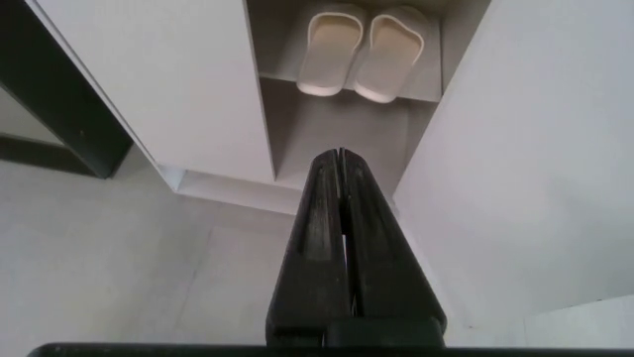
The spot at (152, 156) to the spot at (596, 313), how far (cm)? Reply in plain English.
99.1 cm
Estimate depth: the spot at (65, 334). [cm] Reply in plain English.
That's 65.1 cm.
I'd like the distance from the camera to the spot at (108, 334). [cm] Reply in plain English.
Close to 65.1 cm.
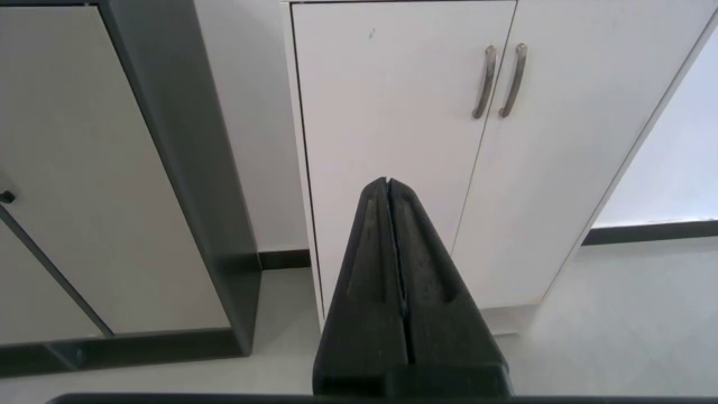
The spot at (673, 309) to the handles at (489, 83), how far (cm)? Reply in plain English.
88.8 cm
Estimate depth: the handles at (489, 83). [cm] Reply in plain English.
That's 42.5 cm.
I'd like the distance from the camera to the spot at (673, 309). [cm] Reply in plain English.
Close to 90.4 cm.
